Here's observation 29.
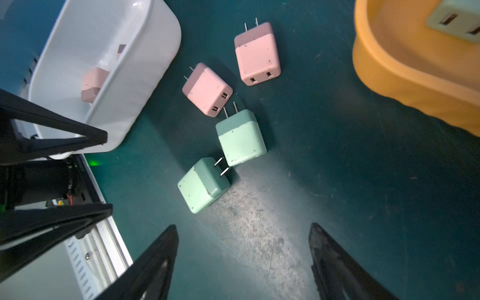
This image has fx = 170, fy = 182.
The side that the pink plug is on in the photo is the left.
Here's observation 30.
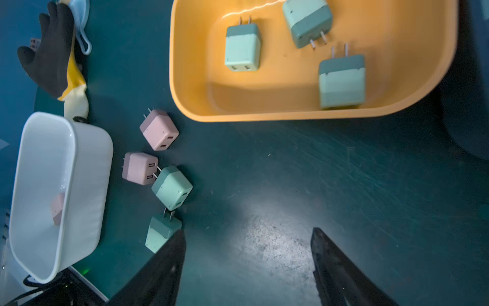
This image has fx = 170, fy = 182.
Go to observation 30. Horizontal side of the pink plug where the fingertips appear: right
